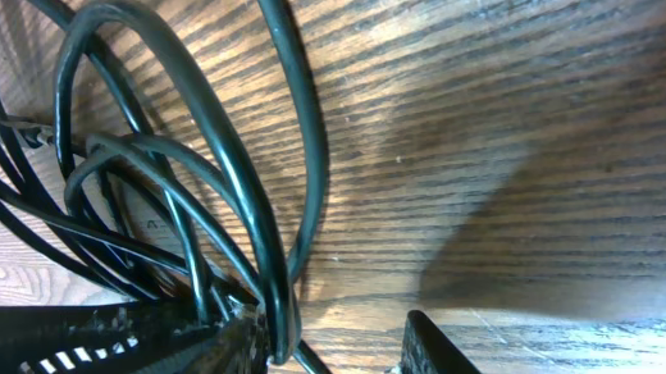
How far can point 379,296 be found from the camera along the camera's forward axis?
0.109m

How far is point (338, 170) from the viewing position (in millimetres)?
92

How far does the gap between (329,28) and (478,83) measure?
0.091 ft

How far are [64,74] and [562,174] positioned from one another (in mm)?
125

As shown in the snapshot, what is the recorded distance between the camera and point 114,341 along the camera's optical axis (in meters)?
0.135

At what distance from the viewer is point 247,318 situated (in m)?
0.087

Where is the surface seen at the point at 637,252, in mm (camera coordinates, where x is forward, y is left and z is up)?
(67, -50, -11)

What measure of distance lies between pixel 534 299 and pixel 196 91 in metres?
0.077

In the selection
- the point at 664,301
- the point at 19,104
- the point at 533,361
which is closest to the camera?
the point at 664,301

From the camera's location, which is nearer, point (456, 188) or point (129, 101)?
point (456, 188)

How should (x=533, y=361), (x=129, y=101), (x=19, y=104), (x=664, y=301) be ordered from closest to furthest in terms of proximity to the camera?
(x=664, y=301) → (x=533, y=361) → (x=129, y=101) → (x=19, y=104)

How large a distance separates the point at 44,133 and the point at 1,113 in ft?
0.063

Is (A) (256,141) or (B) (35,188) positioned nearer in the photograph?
(A) (256,141)

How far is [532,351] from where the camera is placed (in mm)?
91

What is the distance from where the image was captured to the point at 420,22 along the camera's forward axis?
0.213 ft

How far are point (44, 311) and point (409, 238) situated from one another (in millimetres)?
113

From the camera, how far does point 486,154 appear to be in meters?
0.071

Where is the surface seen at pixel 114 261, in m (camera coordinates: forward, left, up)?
(0.163, 0.085, -0.029)

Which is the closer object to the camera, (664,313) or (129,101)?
(664,313)

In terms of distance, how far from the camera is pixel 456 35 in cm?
6.3

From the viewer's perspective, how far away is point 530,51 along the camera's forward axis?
5.9 centimetres

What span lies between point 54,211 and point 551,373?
180mm

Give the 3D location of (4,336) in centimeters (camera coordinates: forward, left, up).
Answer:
(11.7, 9.1, -4.1)
